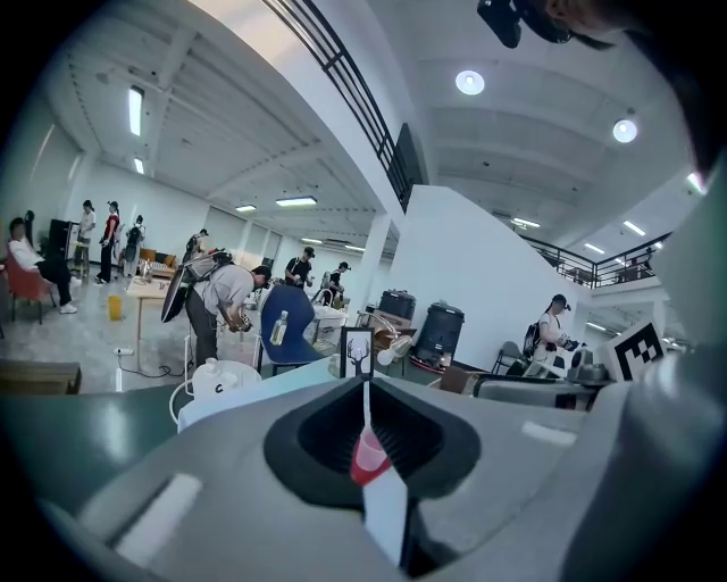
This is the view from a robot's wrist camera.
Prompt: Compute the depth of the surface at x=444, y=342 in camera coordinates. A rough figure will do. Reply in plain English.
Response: Looks like 2.4 m.

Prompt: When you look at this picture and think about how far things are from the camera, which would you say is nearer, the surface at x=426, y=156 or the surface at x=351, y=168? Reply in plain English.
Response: It's the surface at x=351, y=168.

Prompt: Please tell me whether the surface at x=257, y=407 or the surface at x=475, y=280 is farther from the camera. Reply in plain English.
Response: The surface at x=475, y=280 is more distant.

